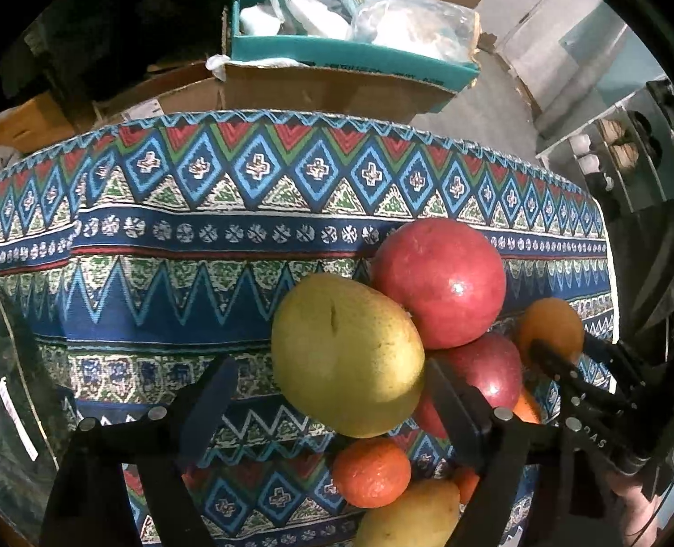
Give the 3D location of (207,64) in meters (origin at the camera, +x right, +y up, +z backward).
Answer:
(-0.152, 0.254, -0.231)

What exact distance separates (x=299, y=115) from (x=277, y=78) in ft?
0.603

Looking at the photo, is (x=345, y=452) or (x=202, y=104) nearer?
(x=345, y=452)

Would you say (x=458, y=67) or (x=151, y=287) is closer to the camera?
(x=151, y=287)

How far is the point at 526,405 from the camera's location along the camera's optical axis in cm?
13.6

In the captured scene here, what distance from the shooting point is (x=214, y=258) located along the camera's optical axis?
14.1 centimetres

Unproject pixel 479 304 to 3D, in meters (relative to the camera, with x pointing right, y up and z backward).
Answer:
(0.066, -0.014, -0.114)

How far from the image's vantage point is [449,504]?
11.3 centimetres

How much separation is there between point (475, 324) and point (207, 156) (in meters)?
0.173

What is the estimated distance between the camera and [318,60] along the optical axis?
252mm

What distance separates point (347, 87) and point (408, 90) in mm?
94

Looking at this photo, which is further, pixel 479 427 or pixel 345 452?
pixel 345 452

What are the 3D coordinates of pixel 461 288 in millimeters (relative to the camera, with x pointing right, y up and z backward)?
(55, -6, -112)

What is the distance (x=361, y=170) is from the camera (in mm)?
171

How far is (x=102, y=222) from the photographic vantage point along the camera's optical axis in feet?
0.342

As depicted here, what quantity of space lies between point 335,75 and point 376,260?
0.936 ft

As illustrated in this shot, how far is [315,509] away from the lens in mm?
132

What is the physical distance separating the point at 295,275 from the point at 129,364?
10.8cm

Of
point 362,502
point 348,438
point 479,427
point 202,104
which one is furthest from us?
point 202,104

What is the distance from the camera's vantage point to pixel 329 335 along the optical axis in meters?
0.093

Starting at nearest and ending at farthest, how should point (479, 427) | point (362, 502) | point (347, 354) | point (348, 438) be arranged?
point (479, 427), point (347, 354), point (362, 502), point (348, 438)

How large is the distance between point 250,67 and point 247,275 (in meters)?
0.260

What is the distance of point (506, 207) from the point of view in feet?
0.692
